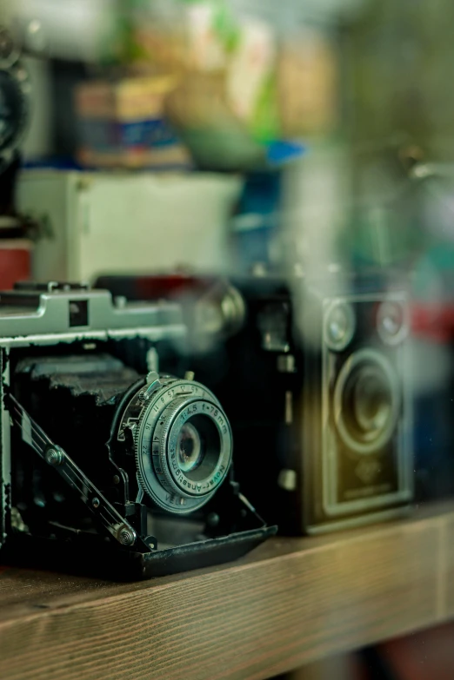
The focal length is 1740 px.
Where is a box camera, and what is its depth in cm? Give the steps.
Position in the image: (309, 392)
Endpoints: (243, 278), (382, 518)
Size in pixels = √((382 − 243)² + (518 − 278)²) = 277 px
Physical size ≈ 11.4 cm
Depth = focal length × physical size / size in pixels = 1740 × 11.4 / 277 = 71.6 cm
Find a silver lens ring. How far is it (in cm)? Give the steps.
Position in the image: (166, 436)
Endpoints: (173, 512), (182, 380)
Size in pixels = √((182 − 173)² + (512 − 380)²) = 132 px
Physical size ≈ 4.8 cm
Depth = focal length × physical size / size in pixels = 1740 × 4.8 / 132 = 63.3 cm
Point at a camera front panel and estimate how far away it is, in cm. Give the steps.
Position in the image: (358, 413)
Endpoints: (348, 524), (367, 295)
Size in pixels = √((367 − 348)² + (524 − 295)²) = 230 px
Physical size ≈ 9.6 cm
Depth = focal length × physical size / size in pixels = 1740 × 9.6 / 230 = 72.6 cm
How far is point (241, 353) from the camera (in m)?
0.72
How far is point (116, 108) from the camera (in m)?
0.83
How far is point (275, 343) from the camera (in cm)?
71.0
